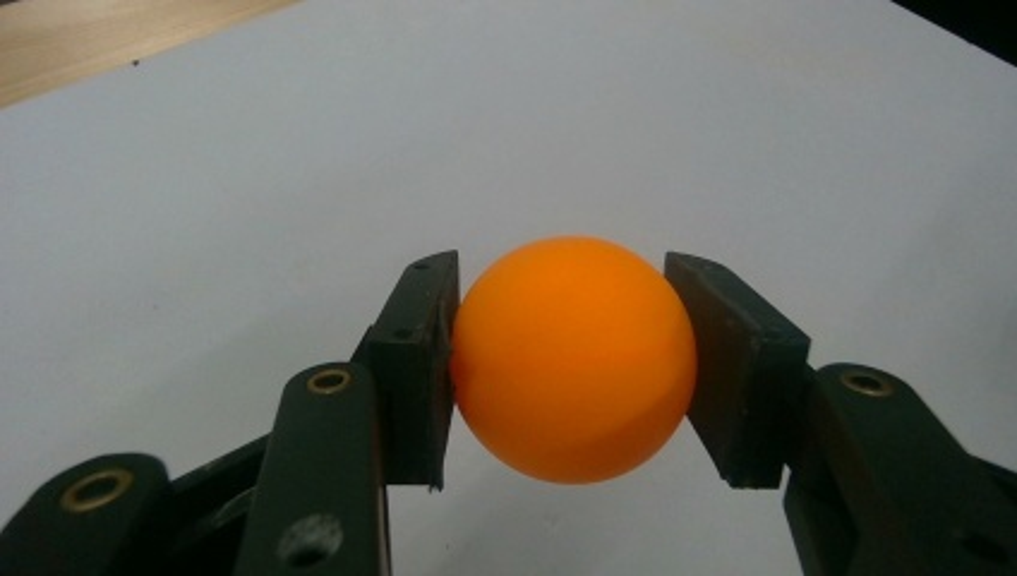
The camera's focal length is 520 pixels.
### teleop here, will the orange ball fit between the pads at 9 centimetres open?
yep

### checking depth order, the wooden strip or the orange ball nearer the camera? Tell me briefly.
The orange ball, I think.

